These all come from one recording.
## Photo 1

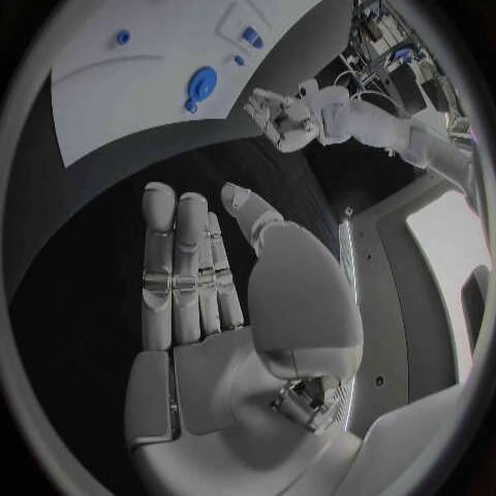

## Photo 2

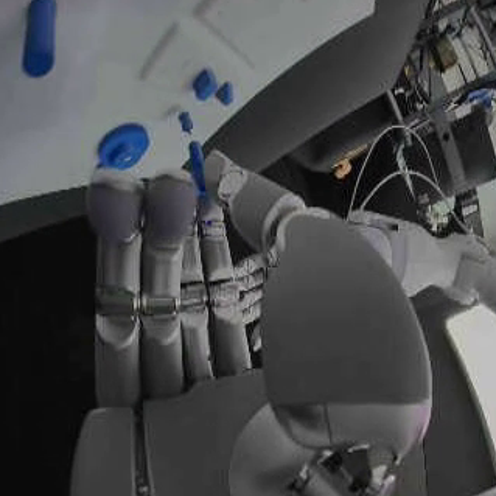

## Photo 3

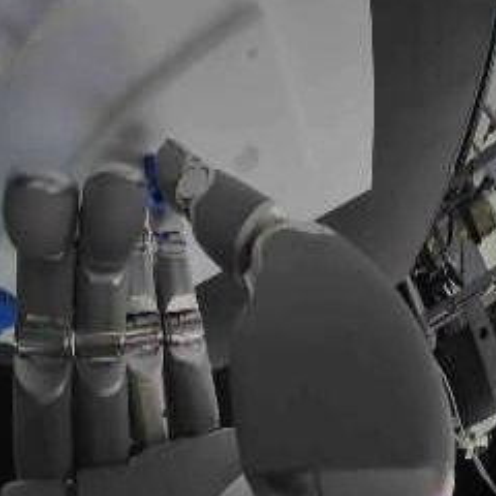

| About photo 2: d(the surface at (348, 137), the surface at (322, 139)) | 172 millimeters |
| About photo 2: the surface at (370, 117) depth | 1057 millimeters |
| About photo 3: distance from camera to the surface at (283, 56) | 117 millimeters |
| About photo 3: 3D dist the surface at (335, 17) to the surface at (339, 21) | 3 millimeters |
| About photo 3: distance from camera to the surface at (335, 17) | 109 millimeters |
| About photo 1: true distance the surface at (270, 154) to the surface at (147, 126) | 1331 millimeters |
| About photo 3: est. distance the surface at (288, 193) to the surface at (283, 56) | 88 millimeters |
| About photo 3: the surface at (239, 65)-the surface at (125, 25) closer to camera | the surface at (125, 25) |
